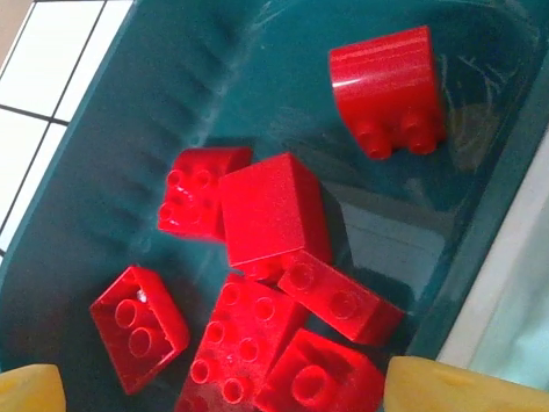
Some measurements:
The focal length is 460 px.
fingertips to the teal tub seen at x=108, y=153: 0.141 meters
